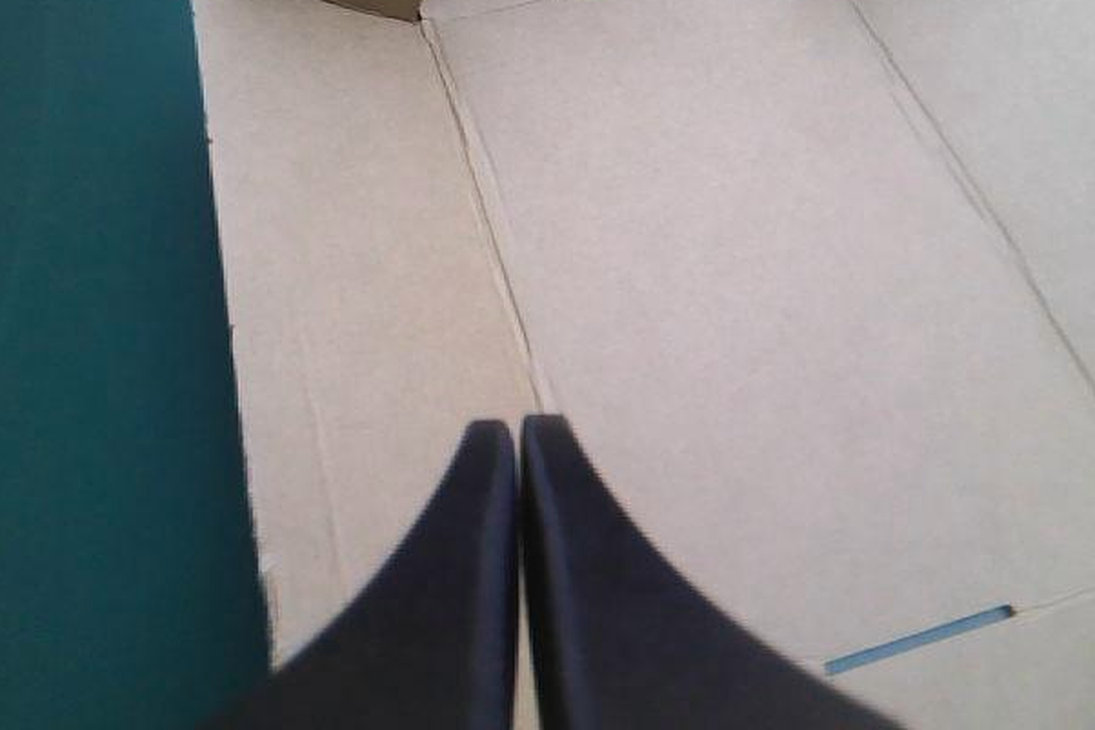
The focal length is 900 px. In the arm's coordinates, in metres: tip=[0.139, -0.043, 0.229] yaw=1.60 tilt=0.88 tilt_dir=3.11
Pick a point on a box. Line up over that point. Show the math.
Box: pixel (715, 239)
Going straight down, the gripper lands at: (480, 636)
Error right in the picture ≈ 0.089 m
Error up in the picture ≈ 0.132 m
Picture right, in the arm's axes = (cos(yaw), sin(yaw)) = (cos(1.60), sin(1.60)) = (-0.029, 1.000)
Picture up, in the arm's axes = (-sin(yaw), cos(yaw)) = (-1.000, -0.029)
Move = error right × picture right + error up × picture up = 0.089 × (-0.029, 1.000) + 0.132 × (-1.000, -0.029) = (-0.135, 0.085) m
Target = tip + move = (0.139, -0.043) + (-0.135, 0.085) = (0.004, 0.042) m
Length of the move = √((-0.135)² + 0.085²) = 0.160 m
Lined up before moving (within 0.02 m)? 0.160 ≥ 0.02, so no
